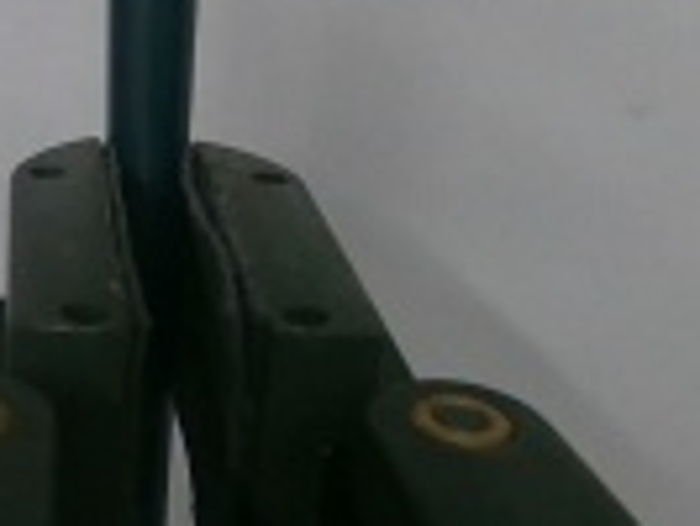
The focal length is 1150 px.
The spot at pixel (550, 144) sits 14cm from the camera.
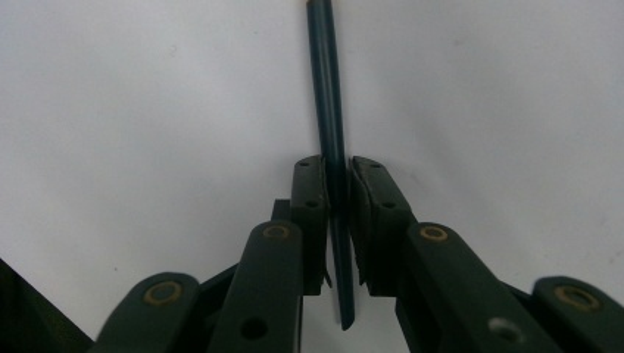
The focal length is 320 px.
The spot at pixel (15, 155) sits 11cm from the camera.
